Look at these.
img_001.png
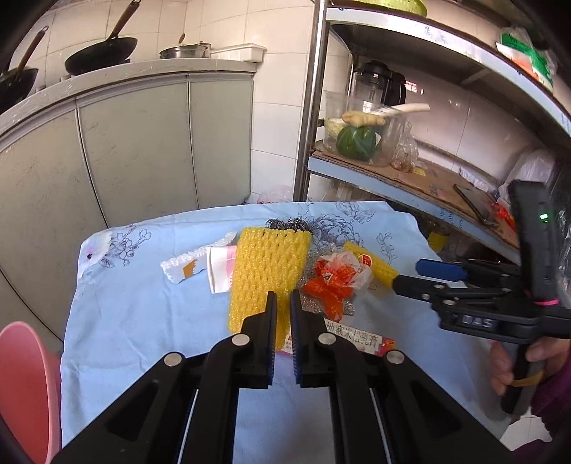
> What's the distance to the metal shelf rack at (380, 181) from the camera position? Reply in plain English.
Estimated at 17.7 in.
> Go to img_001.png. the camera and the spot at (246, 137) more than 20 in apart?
Yes
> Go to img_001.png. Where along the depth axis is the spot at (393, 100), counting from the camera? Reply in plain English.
It's about 19.5 in away.
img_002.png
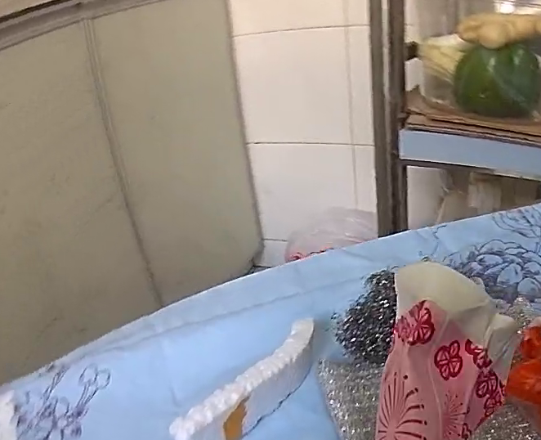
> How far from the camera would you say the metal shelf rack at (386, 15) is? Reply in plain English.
It's about 19.6 in away.
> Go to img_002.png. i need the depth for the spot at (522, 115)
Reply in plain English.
Looks like 19.4 in.
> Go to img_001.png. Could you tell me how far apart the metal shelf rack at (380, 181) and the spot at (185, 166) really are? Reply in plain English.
They're about 26.5 in apart.
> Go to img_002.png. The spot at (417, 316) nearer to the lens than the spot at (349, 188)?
Yes
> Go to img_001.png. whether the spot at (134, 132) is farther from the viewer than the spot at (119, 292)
Yes
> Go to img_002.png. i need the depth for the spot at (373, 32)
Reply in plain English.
It's about 20.2 in away.
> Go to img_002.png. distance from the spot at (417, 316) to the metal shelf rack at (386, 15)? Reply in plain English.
Straight line: 17.9 in.
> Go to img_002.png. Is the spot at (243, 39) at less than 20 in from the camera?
No
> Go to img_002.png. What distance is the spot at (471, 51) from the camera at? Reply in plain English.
Maybe 19.5 in.
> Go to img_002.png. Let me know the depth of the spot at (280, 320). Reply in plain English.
It's about 11.7 in away.
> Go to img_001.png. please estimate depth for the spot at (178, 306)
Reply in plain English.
Roughly 8.1 in from the viewpoint.
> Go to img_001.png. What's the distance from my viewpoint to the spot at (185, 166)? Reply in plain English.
29.0 in from the camera.
